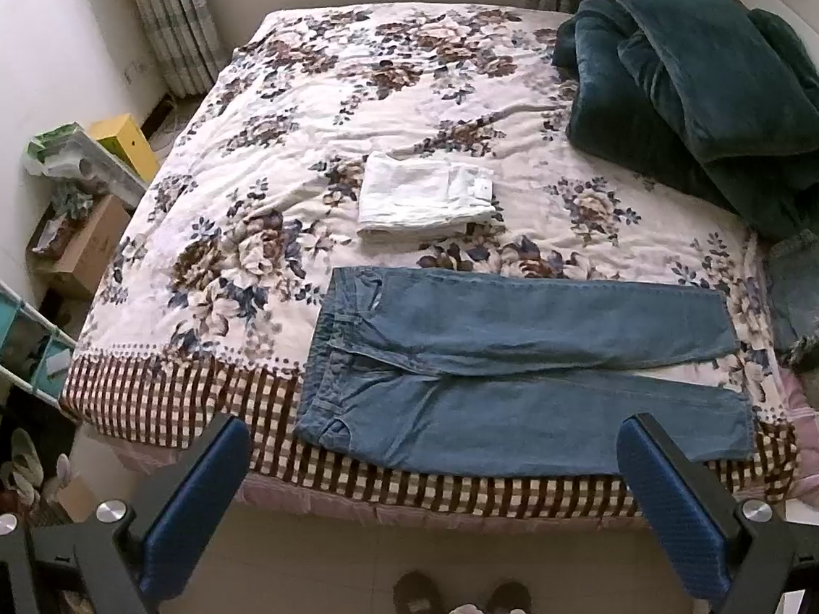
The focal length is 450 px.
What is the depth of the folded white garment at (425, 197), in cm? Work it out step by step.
Physical size: about 32.1 cm
Edges: (360, 195), (493, 201)
Size in pixels = sqrt((493 - 360)^2 + (201 - 195)^2) = 133 px
Depth = focal length * physical size / size in pixels = 450 * 32.1 / 133 = 108.6 cm
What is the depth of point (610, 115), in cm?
114.4
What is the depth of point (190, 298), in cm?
97.6
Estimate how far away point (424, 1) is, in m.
2.001
